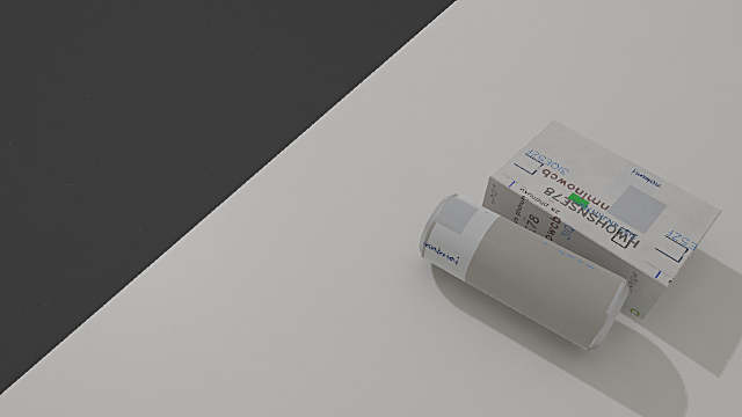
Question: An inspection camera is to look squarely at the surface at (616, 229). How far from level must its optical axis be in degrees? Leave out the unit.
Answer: 90

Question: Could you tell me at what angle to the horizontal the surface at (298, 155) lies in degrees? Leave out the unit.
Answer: 0

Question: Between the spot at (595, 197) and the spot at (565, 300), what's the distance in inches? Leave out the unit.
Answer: 3.8

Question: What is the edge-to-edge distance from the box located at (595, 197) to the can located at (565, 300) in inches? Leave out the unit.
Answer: 0.3

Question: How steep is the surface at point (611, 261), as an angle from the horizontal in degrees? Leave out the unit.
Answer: 89

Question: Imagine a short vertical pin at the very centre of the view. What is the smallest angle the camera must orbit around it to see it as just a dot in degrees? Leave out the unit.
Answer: 40

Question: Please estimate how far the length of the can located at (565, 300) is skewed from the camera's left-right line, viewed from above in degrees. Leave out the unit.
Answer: 35

